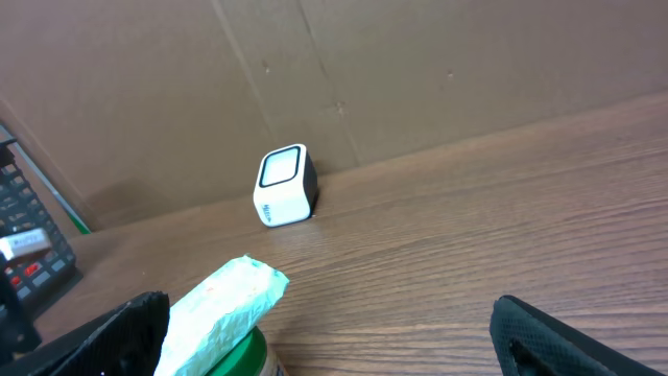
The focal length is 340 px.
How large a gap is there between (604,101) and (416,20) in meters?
0.310

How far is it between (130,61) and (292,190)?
437 millimetres

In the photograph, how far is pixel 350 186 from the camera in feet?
1.932

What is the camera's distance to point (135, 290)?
0.542m

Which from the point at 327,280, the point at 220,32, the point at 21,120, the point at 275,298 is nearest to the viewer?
the point at 275,298

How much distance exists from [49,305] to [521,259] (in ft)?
2.480

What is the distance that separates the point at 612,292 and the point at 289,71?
525 millimetres

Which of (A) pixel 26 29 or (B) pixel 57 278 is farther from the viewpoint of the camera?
(A) pixel 26 29

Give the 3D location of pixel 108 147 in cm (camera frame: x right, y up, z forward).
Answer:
(-51.9, 9.0, 78.1)

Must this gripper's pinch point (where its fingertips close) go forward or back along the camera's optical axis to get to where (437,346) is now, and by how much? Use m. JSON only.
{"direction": "forward", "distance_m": 0.178}

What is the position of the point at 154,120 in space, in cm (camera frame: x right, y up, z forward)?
(-37.3, 14.0, 71.3)

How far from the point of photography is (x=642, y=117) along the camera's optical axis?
0.445 metres

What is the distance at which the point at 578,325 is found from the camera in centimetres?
24.6

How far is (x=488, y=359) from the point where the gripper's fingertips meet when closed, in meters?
0.214

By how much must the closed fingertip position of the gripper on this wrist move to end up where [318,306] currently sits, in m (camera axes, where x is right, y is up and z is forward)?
(-0.013, -0.093, 0.267)

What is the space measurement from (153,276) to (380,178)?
16.29 inches

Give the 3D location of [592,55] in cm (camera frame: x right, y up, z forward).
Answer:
(37.7, 18.8, 48.3)

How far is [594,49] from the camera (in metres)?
0.478

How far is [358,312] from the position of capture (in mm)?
334

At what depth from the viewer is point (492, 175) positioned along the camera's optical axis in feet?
1.493

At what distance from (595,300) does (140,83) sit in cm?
77.6

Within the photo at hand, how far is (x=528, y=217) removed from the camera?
0.362m

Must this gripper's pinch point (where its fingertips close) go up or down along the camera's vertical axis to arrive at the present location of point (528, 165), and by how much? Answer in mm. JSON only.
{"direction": "up", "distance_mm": 63}

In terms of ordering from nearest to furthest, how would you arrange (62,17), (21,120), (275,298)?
1. (275,298)
2. (62,17)
3. (21,120)

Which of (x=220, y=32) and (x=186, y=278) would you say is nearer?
(x=186, y=278)

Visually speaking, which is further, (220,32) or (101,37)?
(101,37)

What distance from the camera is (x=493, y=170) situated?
467 mm
